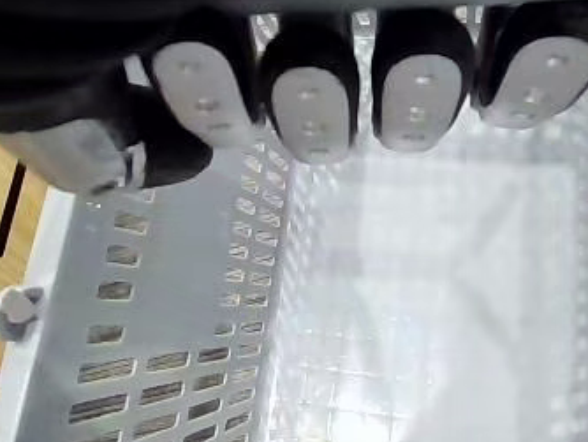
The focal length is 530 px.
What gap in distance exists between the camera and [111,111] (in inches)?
3.24

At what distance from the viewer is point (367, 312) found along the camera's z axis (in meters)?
0.350

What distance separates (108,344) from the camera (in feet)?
0.718

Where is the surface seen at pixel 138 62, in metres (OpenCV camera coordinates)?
(-0.025, -0.026, 0.084)

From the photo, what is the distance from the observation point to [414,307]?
0.344 metres

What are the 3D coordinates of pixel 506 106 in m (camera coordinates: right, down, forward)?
(0.037, -0.020, 0.089)

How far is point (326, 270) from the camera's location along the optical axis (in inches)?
14.07

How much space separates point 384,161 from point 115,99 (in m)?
0.289

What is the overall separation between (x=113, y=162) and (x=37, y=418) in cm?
13.7

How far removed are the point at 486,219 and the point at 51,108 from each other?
0.310m

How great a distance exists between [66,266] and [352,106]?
5.62 inches

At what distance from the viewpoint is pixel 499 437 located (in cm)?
32.2

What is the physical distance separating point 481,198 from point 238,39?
295mm

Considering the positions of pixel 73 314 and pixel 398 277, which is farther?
pixel 398 277

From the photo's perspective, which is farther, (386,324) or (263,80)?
(386,324)

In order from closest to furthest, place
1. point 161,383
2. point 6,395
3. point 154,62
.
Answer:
point 154,62 < point 6,395 < point 161,383

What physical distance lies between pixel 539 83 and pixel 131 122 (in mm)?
67

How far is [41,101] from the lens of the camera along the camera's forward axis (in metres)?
0.069

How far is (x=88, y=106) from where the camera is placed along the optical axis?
0.076m

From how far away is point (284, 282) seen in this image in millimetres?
359

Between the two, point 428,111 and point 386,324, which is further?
point 386,324

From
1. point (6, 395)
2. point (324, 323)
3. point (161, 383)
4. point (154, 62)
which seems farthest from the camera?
point (324, 323)

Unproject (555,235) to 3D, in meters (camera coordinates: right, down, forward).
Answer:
(0.163, 0.008, 0.329)
